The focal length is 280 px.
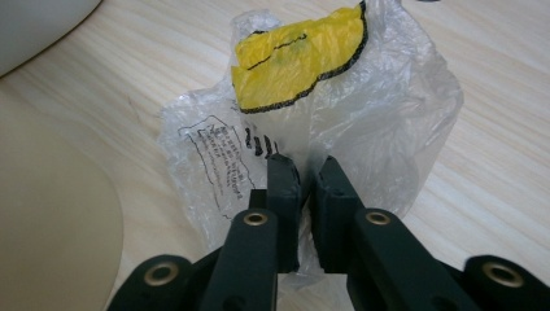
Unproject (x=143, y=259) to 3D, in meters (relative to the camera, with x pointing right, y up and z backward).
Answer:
(-0.067, -0.054, -0.144)

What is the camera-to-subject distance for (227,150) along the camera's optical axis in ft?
0.450

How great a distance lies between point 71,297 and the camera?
0.121m

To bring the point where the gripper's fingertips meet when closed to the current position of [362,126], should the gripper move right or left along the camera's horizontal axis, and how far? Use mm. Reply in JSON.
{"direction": "right", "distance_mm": 21}

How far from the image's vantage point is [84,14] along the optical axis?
0.682 ft

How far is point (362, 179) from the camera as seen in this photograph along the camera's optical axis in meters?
0.110

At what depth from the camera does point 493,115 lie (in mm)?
174

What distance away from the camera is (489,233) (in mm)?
146

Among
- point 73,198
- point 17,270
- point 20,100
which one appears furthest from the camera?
point 20,100

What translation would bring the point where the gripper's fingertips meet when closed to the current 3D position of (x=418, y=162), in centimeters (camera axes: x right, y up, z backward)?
(5.3, 0.3, -0.8)

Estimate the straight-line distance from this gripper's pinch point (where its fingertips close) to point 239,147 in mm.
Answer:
35

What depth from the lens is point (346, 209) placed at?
0.075 m

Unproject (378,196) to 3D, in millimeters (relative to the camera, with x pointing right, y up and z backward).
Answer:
(43, -17, -118)

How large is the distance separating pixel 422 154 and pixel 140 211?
144 mm

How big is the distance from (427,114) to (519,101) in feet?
0.395

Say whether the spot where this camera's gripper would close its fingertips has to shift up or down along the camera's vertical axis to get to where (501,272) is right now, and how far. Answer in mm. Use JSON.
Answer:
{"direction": "down", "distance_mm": 17}

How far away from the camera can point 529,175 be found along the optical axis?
0.519ft

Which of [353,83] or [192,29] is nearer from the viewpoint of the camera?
[353,83]

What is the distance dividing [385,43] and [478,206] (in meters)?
0.113

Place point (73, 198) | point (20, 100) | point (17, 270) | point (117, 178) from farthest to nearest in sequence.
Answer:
point (20, 100), point (117, 178), point (73, 198), point (17, 270)

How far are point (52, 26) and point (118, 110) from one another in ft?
0.264

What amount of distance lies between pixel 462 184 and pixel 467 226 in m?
0.023

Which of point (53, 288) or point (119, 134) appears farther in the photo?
point (119, 134)

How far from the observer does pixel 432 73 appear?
10.2 cm

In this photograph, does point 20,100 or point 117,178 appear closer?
point 117,178

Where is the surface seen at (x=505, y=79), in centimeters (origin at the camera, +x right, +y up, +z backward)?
(15.2, 5.0, -18.4)
